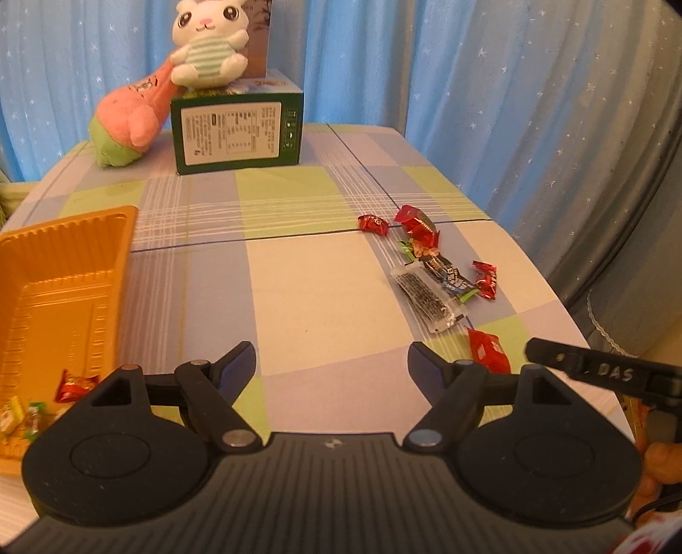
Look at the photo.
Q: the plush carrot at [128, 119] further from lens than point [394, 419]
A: yes
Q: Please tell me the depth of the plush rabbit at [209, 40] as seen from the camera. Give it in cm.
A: 35.7 centimeters
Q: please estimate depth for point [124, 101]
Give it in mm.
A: 407 millimeters
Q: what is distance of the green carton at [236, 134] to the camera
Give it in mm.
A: 443 millimeters
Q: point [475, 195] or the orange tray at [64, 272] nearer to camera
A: the orange tray at [64, 272]
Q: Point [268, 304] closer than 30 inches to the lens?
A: yes
